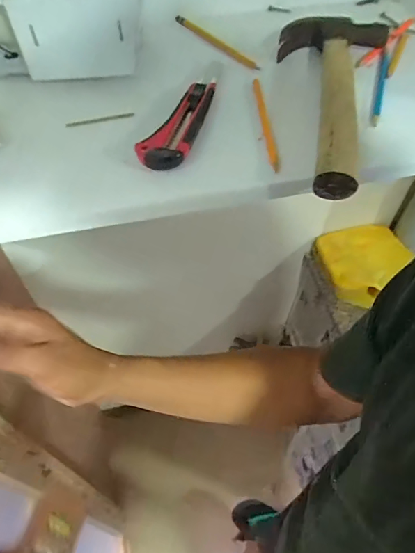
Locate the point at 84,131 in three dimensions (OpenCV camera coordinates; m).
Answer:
(-0.123, -0.145, 0.428)

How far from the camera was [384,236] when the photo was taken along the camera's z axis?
1061mm

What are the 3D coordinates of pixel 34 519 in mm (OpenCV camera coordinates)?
(-154, 217, 380)

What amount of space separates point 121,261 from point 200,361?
2.170ft

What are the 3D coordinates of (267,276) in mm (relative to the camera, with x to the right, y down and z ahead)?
(175, 0, 1237)

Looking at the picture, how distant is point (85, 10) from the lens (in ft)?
1.328

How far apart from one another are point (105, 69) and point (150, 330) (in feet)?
3.001

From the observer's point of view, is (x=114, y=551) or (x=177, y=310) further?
(x=114, y=551)

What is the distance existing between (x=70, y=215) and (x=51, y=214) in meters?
0.018

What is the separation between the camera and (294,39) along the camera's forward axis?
496 millimetres

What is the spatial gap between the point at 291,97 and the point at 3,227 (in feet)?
1.233

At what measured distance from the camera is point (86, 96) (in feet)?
1.476

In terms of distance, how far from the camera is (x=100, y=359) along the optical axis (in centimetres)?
38.5

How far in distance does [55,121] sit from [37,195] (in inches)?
3.67

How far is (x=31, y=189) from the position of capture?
391 mm

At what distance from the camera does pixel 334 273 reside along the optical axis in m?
1.032

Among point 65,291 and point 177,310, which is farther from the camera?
point 177,310

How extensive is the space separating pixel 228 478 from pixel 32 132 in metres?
1.602

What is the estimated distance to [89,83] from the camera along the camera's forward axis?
0.459 meters

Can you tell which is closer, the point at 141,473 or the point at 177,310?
the point at 177,310

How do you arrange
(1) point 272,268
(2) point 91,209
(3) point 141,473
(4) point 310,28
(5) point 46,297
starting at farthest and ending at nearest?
(3) point 141,473, (1) point 272,268, (5) point 46,297, (4) point 310,28, (2) point 91,209

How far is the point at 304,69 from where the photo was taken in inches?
20.48

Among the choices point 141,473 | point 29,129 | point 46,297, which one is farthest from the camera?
point 141,473
